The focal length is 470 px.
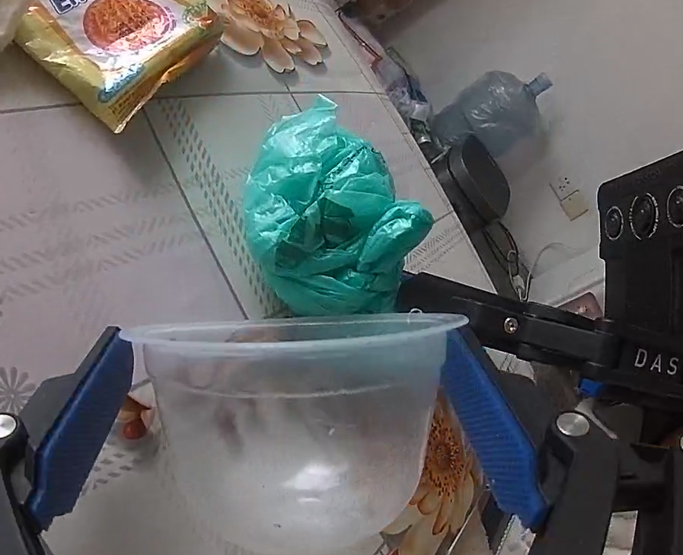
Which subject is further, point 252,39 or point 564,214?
point 564,214

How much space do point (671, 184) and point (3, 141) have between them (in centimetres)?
25.3

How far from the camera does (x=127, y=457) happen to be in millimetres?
114

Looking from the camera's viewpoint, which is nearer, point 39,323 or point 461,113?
point 39,323

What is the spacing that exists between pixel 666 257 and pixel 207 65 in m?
0.23

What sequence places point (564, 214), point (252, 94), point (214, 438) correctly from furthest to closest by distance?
1. point (564, 214)
2. point (252, 94)
3. point (214, 438)

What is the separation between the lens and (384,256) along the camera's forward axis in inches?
6.24

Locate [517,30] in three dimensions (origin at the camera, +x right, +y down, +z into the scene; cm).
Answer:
(66.0, -85.5, 142.8)

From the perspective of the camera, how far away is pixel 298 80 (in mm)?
250

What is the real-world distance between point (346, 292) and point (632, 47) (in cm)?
168.5

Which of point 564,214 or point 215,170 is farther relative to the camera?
point 564,214

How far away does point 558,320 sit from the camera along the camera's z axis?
0.454 ft

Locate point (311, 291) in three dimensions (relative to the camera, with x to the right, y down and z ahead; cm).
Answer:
(-1.0, 0.5, 16.2)

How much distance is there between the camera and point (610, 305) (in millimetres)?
205

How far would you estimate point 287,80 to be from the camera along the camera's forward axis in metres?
0.24

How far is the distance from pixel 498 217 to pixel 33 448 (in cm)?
129.2

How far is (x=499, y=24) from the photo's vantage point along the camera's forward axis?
1.45m

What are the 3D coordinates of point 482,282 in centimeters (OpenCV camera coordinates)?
(9.6, 0.5, 30.8)

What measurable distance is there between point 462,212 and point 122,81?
1194 mm

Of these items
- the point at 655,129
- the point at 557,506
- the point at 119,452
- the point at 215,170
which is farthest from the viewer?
the point at 655,129

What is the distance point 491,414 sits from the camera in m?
0.09

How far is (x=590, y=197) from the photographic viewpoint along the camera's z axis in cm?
156.4

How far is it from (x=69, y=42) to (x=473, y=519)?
282mm
